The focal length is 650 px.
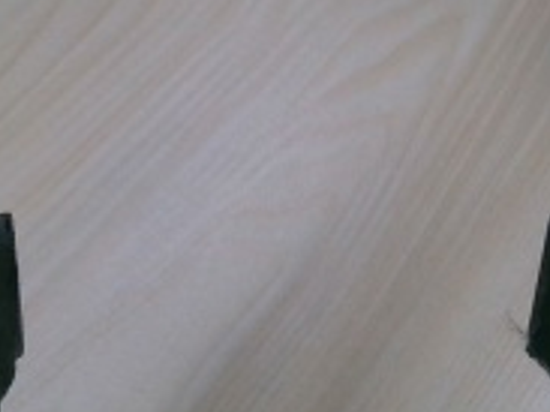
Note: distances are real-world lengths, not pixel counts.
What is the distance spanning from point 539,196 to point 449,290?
0.049 meters

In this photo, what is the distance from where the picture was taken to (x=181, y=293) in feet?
0.712

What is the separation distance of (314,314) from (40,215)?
0.102 m

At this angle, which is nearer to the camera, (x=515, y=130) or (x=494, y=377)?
(x=494, y=377)

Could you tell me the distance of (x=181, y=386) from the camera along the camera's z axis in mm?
204

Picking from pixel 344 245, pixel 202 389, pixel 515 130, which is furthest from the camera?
pixel 515 130

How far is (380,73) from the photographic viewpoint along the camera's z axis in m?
0.256

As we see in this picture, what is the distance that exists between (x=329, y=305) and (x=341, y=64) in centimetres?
9.7

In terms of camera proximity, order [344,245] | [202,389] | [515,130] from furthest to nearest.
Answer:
[515,130] → [344,245] → [202,389]

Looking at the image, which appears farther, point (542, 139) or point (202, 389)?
point (542, 139)

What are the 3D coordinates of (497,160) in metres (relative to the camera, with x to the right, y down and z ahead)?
(0.079, -0.016, 0.241)

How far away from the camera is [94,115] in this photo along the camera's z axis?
0.245 meters

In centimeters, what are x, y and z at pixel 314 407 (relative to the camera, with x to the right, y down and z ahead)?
(1.2, 6.2, 20.3)

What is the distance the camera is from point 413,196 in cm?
23.4

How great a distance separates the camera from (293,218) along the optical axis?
22.9 cm

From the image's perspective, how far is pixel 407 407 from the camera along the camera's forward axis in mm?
204

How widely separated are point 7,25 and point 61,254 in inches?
4.22

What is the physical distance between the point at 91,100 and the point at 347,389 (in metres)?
0.142

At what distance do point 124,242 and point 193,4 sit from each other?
0.352ft

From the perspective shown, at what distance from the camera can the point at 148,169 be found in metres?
0.236

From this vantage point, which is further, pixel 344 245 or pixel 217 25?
pixel 217 25

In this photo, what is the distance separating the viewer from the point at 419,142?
0.798 feet

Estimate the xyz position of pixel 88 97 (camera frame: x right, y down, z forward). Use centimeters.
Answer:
(-7.3, -4.2, 24.8)
